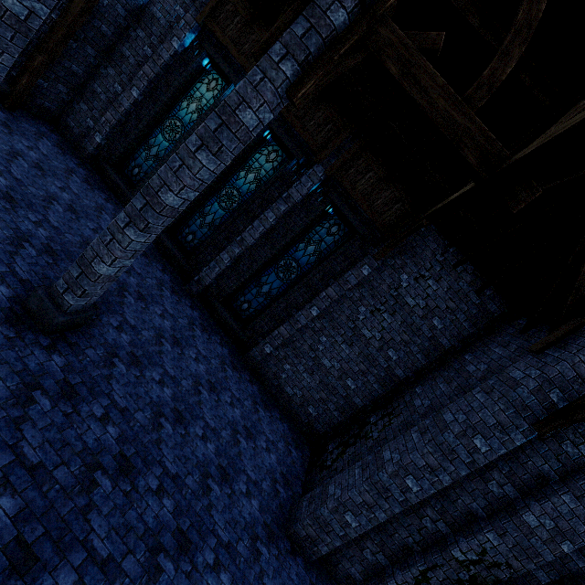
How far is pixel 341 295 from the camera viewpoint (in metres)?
8.78

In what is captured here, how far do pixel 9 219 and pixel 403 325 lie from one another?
9.71 meters

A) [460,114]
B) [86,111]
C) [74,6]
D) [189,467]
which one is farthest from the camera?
[86,111]

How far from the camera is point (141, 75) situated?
921 centimetres

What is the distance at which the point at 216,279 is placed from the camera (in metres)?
9.73

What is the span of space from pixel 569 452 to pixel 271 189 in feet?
29.9

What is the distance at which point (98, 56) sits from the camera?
930 cm

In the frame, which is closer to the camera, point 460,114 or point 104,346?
point 460,114

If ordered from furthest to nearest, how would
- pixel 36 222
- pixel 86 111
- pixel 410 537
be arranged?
pixel 86 111, pixel 36 222, pixel 410 537

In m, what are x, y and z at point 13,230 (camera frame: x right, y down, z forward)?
(-5.63, -1.24, 5.90)

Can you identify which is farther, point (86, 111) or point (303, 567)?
point (86, 111)

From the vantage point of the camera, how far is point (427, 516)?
19.5 ft

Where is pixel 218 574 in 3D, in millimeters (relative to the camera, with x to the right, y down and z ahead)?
(-1177, 4512, 4680)

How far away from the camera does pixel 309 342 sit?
359 inches

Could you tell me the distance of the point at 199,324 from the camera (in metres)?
9.02

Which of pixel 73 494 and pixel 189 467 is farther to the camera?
pixel 189 467

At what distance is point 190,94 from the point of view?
949 cm

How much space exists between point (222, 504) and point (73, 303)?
4547 mm

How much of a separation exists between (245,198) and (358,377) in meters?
6.68

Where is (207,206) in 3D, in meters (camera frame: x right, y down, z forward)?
(-2.86, -2.89, 9.77)

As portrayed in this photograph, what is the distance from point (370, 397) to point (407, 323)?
8.30 ft

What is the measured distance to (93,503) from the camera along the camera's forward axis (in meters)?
4.01

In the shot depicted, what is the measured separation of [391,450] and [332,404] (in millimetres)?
3165
